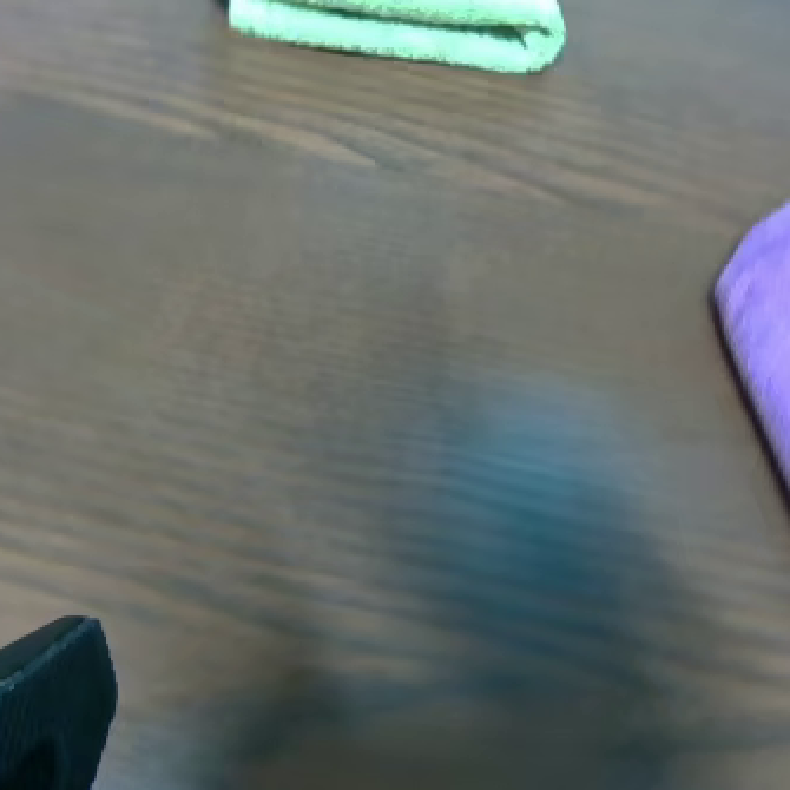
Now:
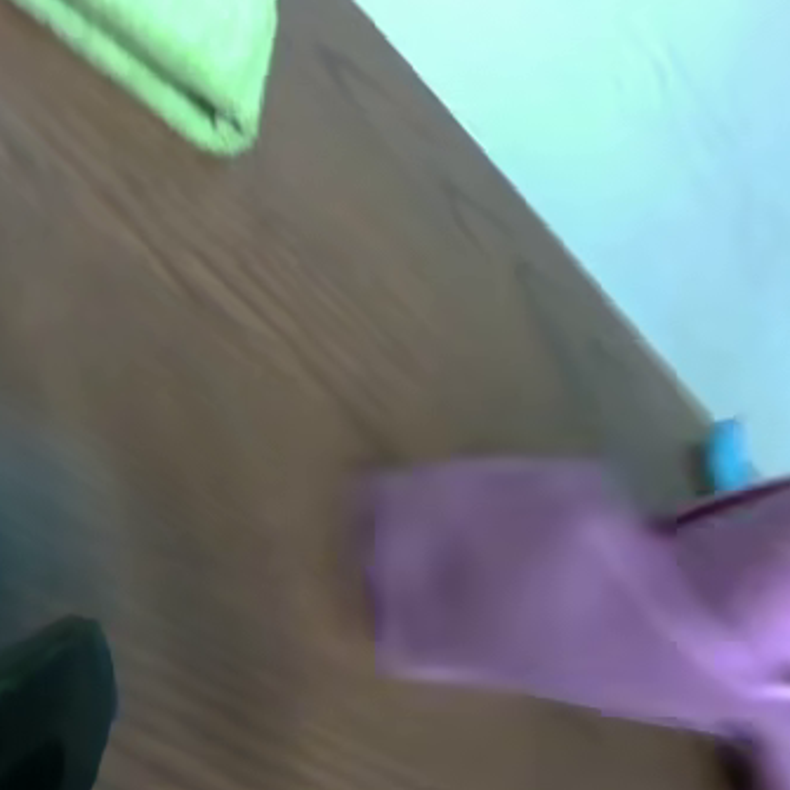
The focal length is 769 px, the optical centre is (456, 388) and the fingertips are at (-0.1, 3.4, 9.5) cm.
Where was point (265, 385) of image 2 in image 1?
[685, 249]
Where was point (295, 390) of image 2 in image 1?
[718, 239]
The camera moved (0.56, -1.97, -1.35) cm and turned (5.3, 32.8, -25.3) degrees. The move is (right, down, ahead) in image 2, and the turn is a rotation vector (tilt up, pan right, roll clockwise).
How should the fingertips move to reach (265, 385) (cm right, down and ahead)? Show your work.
Match in image 1: (685, 249)
Lens distortion: small
With the camera's turn undone = (685, 249) rotated by (-5.3, -32.8, 25.3) degrees = (268, 334)
Shift in y = 334 - 385 = -51 px
Pixels from centre = 334 - 388 = -54 px
Depth = (focal length * move down - pixels from centre * move ahead) / shift = (769 * (-1.97) - (-54) * (-1.35)) / (-51) = (-1514.93 - 72.9) / (-51) = -1587.83 / (-51) = 31.1 cm
Right of the camera = (x - centre x) * depth / focal length = (265 - 456) * 31.1 / 769 = -7.7 cm
Down from the camera = (y - centre y) * depth / focal length = (385 - 388) * 31.1 / 769 = -0.1 cm
From the fingertips = (right, down, depth) - fingertips = (-7.7, -0.1, 31.1) - (-0.1, 3.4, 9.5) = (-7.6, -3.5, 21.6) cm
Between the fingers? no
